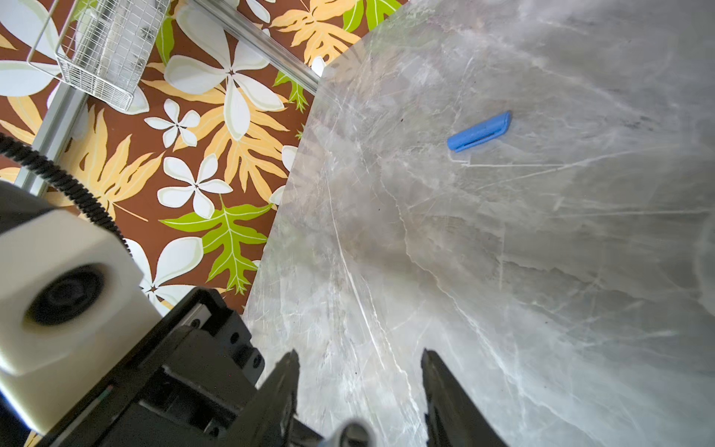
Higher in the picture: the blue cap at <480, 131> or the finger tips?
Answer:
The blue cap at <480, 131>.
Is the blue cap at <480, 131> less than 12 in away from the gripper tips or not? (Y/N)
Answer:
Y.
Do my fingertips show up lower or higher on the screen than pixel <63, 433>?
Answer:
Higher.
